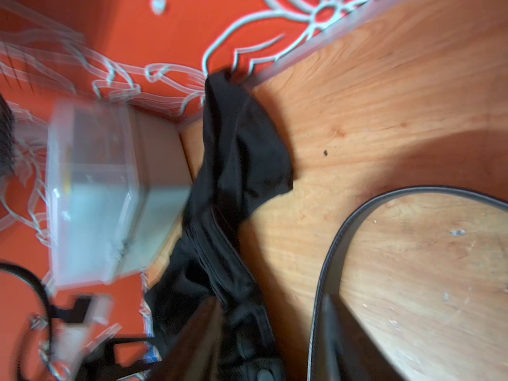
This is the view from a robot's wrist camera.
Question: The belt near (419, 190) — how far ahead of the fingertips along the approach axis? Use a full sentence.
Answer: The remaining forward travel before the fingers are even with the belt near (419, 190) is 85 mm.

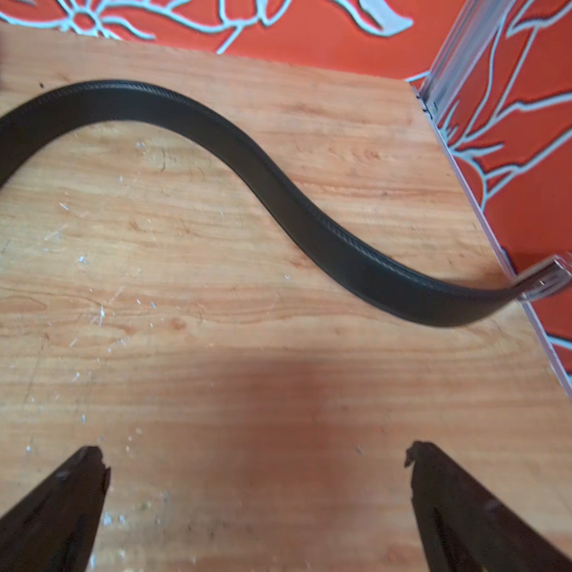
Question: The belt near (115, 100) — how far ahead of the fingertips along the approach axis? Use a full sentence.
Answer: The remaining forward travel before the fingers are even with the belt near (115, 100) is 256 mm.

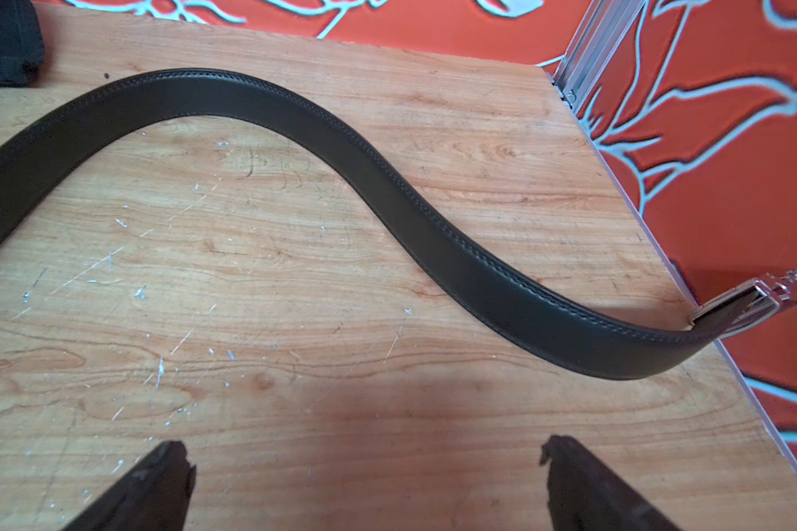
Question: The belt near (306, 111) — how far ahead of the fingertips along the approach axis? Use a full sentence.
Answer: The remaining forward travel before the fingers are even with the belt near (306, 111) is 210 mm.

